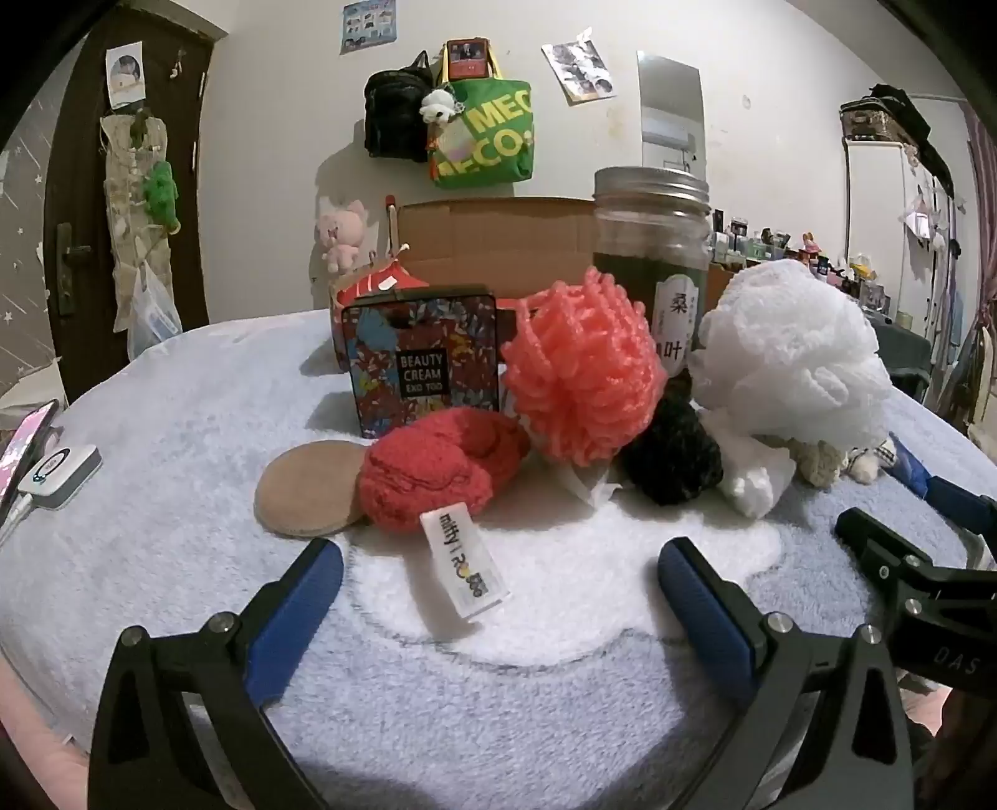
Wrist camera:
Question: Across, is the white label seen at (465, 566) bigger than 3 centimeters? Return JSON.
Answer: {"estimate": false}

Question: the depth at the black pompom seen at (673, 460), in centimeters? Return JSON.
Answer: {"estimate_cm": 11.9}

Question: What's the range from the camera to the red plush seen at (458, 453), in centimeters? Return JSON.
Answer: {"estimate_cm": 11.3}

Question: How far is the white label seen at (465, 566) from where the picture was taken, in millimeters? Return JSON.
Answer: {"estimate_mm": 88}

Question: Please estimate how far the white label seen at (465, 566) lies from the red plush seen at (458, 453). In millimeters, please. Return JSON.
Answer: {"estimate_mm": 36}

